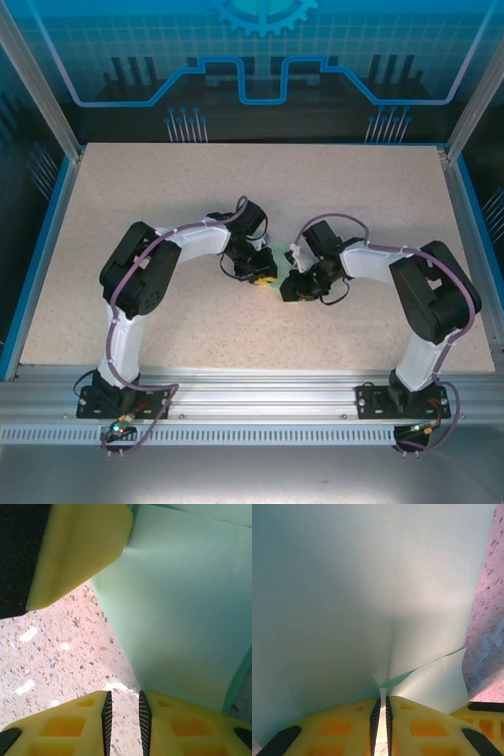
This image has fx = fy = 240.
(1) Test item: indicate whether the paper at (203, 597) is located left or right of the gripper.
Solution: right
(2) How far vertically does the paper at (203, 597) sit from the gripper's forward line, in the gripper's own frame? Answer in centimeters.
Solution: up: 4.4 centimeters
(3) What's the camera depth reading for the paper at (203, 597)? Answer in centimeters.
Solution: 7.2 centimeters
